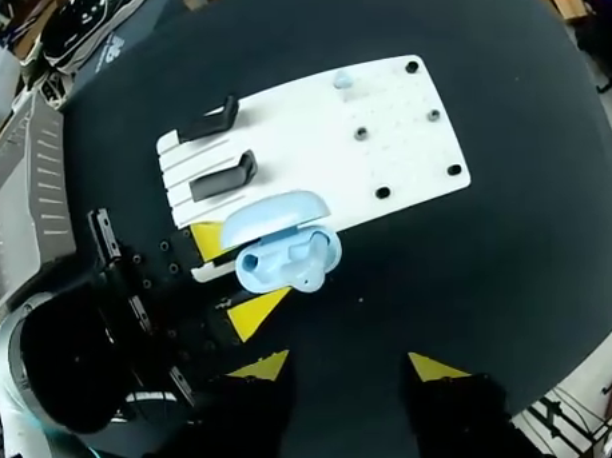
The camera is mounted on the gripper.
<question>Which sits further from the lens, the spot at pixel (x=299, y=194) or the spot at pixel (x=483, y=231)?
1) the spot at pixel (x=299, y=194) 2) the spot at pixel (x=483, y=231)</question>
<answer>2</answer>
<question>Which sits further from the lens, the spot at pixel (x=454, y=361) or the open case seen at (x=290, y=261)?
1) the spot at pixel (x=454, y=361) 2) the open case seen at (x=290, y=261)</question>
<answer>1</answer>
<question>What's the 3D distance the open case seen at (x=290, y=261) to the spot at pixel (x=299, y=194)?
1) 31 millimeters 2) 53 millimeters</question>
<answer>1</answer>
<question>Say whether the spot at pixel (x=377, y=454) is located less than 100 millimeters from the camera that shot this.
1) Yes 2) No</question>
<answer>2</answer>
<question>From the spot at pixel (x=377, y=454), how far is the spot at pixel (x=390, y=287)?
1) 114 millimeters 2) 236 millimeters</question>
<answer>2</answer>
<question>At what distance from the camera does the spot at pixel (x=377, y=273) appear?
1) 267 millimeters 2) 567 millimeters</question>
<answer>1</answer>
